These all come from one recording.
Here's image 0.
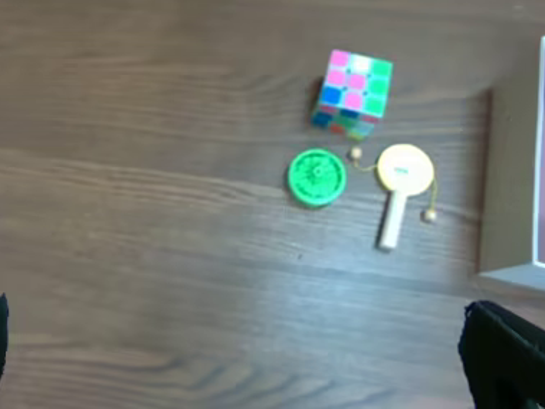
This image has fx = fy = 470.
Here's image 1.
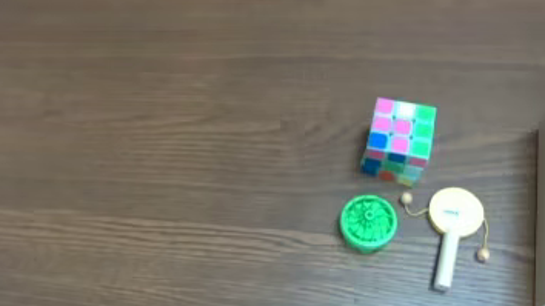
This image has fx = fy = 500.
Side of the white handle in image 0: right.
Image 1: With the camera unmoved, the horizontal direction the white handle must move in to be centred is left.
